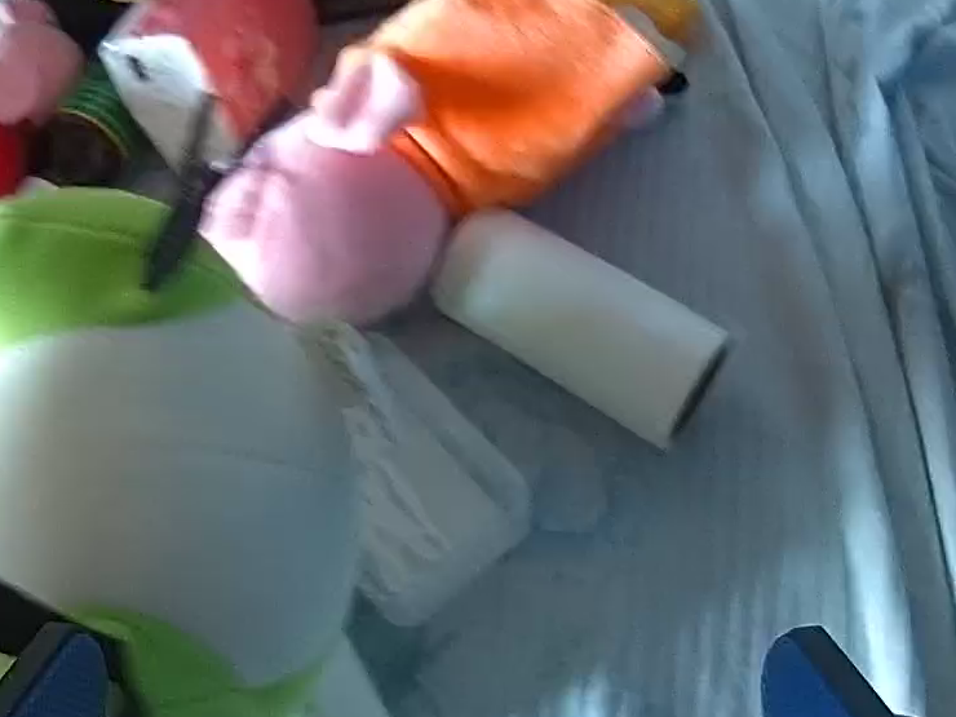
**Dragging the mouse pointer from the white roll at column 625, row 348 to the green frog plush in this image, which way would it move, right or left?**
left

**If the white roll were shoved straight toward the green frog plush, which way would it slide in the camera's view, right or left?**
left

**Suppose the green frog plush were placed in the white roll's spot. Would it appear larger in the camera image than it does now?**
no

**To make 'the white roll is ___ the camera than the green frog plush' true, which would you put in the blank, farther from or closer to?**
farther from

